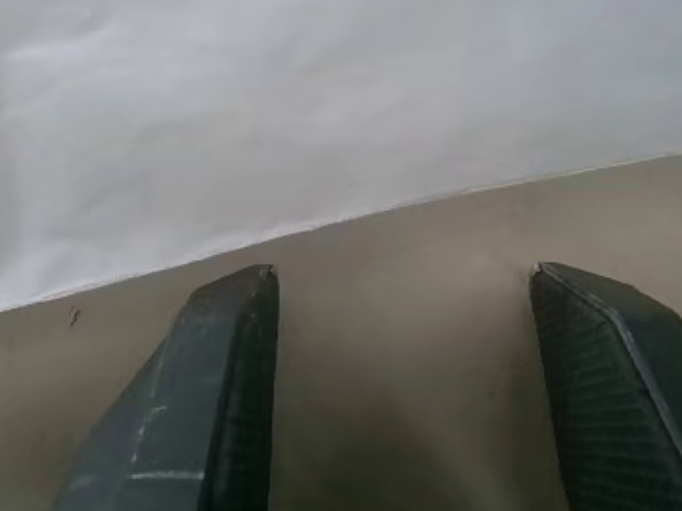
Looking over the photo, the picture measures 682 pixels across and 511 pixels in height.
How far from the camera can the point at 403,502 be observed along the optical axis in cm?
9.5

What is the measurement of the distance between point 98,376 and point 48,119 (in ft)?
0.106

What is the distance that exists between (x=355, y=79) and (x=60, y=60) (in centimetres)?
3.8

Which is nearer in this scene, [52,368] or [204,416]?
[204,416]

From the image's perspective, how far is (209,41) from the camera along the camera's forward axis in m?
0.097

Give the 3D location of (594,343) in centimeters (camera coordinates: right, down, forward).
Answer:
(2.9, 1.0, 8.6)

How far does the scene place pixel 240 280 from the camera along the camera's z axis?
3.77 inches

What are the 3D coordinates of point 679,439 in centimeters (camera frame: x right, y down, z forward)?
(2.9, 1.6, 6.5)

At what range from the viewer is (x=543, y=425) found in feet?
0.325

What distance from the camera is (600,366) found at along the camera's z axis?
0.083 meters

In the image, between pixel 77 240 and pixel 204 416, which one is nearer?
pixel 204 416

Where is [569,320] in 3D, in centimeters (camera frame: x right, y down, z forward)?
(2.9, 0.8, 9.6)

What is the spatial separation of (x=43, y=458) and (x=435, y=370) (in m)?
0.051

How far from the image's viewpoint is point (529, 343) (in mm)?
105

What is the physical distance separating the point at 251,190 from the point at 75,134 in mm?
23

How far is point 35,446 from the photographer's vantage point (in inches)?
3.65

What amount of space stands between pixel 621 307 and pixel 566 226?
31mm

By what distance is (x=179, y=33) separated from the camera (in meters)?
0.096

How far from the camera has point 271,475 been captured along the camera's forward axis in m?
0.093
